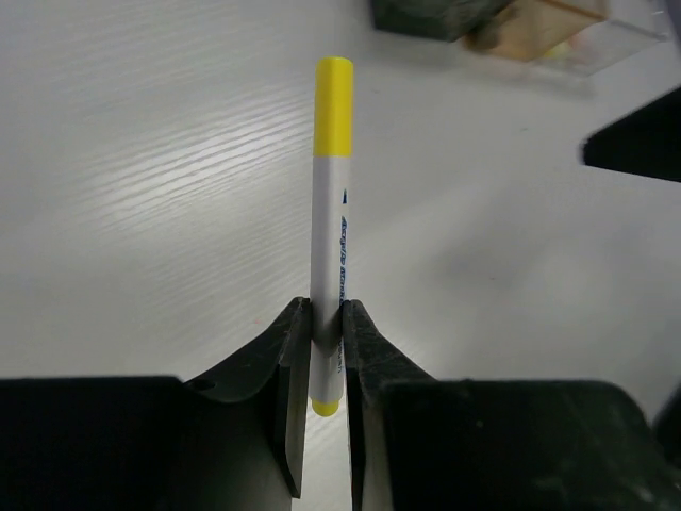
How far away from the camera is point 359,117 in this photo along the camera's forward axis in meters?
0.27

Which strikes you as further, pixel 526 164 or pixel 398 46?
pixel 526 164

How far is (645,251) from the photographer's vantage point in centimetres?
39.5

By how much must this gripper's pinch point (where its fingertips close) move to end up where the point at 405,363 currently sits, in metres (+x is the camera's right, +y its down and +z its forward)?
(0.019, 0.005, -0.063)

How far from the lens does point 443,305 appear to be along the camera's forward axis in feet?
0.91

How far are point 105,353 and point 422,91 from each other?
0.25m

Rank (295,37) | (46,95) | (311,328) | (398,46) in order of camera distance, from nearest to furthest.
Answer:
(311,328) → (46,95) → (295,37) → (398,46)

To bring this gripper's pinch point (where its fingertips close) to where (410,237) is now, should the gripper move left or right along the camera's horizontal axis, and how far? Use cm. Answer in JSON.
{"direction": "right", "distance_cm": 4.9}

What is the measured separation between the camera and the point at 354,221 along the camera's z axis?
0.26m

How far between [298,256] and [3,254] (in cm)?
13.3

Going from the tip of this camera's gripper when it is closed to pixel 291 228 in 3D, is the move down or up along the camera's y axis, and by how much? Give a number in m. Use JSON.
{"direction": "up", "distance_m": 0.035}

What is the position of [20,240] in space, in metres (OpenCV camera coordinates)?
(-0.140, -0.009, 0.178)

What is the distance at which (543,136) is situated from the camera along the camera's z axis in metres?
0.35

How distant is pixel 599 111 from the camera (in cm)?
38.9

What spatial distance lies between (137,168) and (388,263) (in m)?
0.15

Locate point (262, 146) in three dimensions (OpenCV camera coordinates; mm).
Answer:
(-46, -65, 234)

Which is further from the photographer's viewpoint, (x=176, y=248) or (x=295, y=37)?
(x=295, y=37)

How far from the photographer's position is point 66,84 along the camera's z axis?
0.634 ft

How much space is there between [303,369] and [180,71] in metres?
0.18

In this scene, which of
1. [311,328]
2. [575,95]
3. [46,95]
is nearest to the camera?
[311,328]

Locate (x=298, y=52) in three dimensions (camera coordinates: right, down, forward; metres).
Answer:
(-0.027, -0.127, 0.252)

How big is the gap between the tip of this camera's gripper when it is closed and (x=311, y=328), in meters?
0.01

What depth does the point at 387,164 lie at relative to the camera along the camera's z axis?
271 millimetres

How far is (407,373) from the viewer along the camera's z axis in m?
0.08

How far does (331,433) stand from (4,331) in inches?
6.36

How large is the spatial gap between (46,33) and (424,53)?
22.7cm

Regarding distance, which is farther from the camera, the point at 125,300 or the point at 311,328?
the point at 125,300
